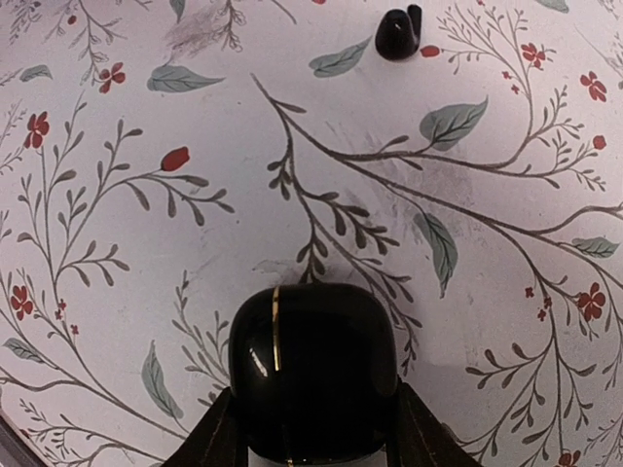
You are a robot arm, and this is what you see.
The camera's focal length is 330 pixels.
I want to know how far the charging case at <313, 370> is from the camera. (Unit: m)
0.074 m

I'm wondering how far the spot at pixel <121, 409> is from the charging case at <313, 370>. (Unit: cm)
8.2 cm

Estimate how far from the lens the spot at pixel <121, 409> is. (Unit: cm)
9.7 cm

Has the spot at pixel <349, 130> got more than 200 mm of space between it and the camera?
nope

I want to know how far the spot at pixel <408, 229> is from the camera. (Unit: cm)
10.0 cm

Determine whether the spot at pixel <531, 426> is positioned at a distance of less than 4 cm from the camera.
nope

